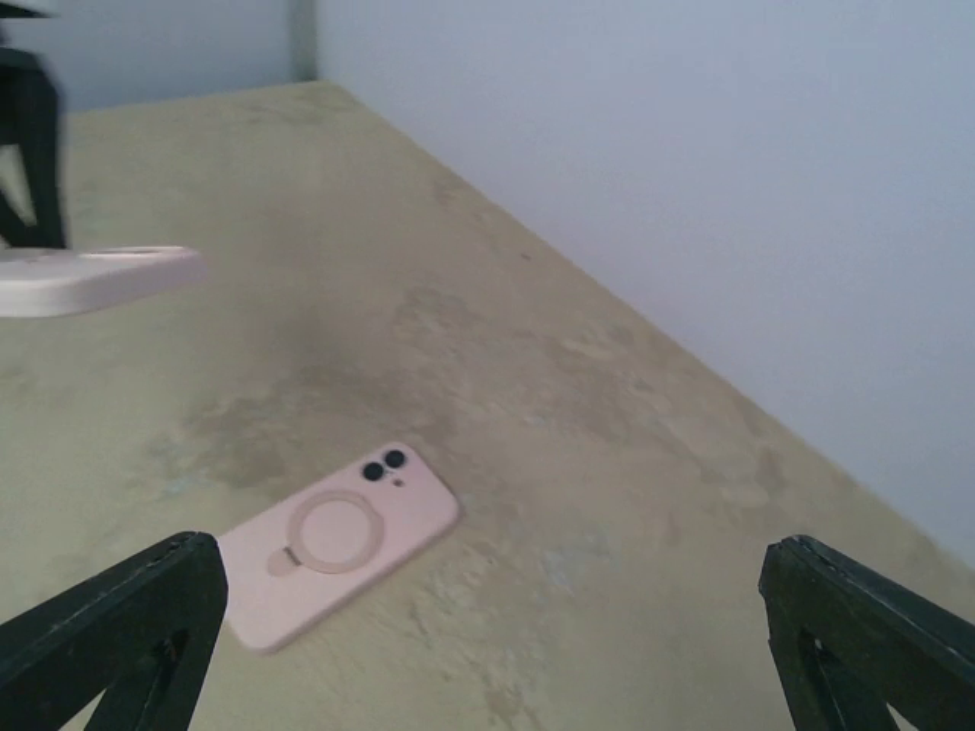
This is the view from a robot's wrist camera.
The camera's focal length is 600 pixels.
**how far left-right is the pink phone case at column 299, row 559 relative to the hand
(Unit: inches) Number only. Positive means right.**
-4.5

**If the hand keeps moving straight where it points, how far until the fingertips are level with the pink phone case at column 299, row 559? (Unit: inches) Number only.**
7.5

